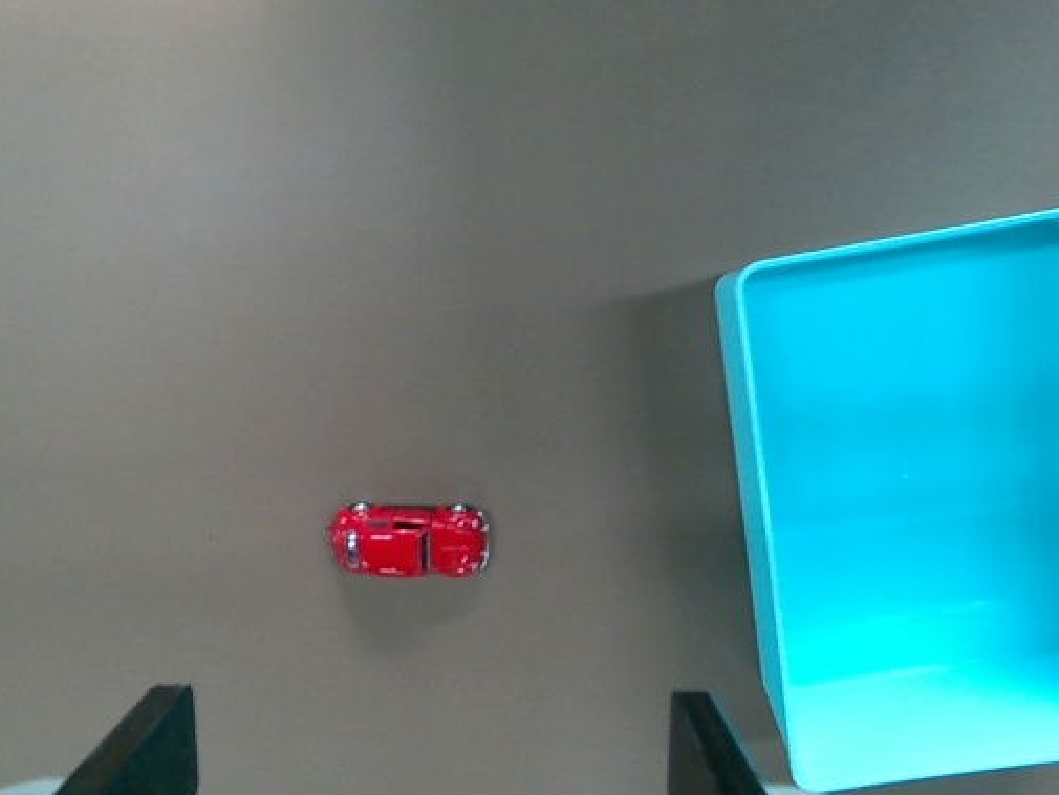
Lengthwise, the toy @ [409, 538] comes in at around 10.2 centimetres.
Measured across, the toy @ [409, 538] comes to 4.5 centimetres.
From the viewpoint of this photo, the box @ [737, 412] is 50.9 centimetres away.
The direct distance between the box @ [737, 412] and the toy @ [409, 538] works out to 22.0 centimetres.
